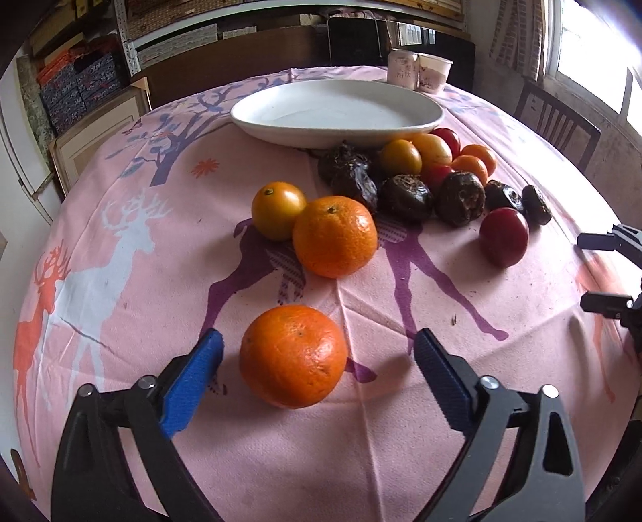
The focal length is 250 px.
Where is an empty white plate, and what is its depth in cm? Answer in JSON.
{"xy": [337, 111], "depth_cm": 28.4}
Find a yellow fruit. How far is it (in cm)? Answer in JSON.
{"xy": [278, 210], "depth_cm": 13.8}
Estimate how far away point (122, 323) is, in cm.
12.7
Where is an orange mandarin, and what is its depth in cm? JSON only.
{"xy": [294, 355], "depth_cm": 8.4}
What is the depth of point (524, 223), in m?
0.123
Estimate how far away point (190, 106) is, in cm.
38.4
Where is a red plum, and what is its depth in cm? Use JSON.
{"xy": [504, 236], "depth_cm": 12.6}
